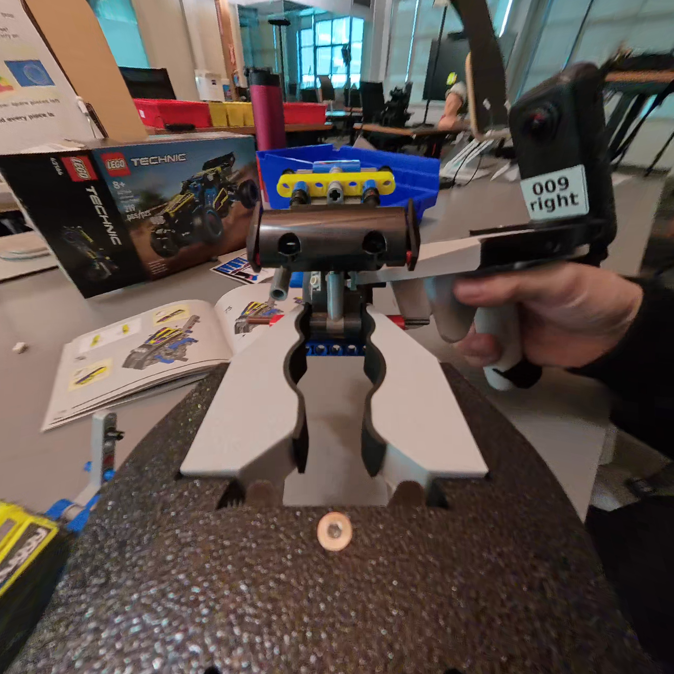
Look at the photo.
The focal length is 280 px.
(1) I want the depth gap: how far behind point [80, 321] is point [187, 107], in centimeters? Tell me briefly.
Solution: From the viewpoint, point [187, 107] is farther than point [80, 321] by approximately 113.6 centimeters.
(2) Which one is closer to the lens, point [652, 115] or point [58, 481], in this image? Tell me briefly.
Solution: Of point [652, 115] and point [58, 481], the one in front from the camera's view is point [58, 481].
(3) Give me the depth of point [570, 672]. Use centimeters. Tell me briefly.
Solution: From the viewpoint of this photo, point [570, 672] is 3.7 centimeters away.
